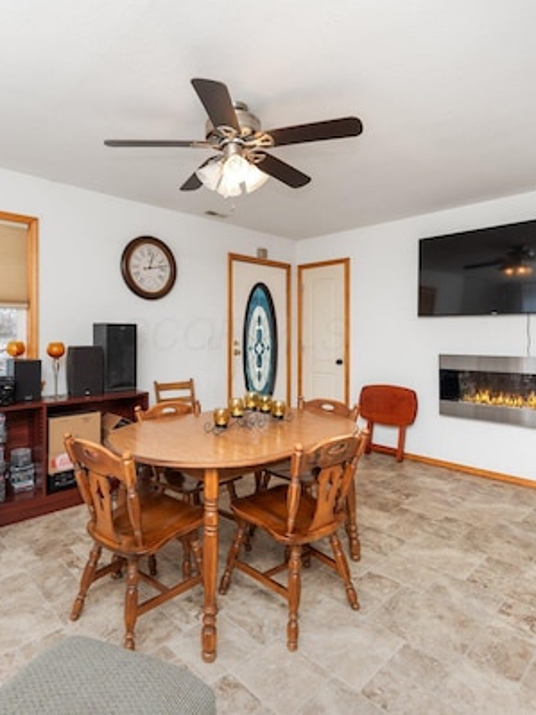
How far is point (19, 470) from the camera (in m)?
3.049
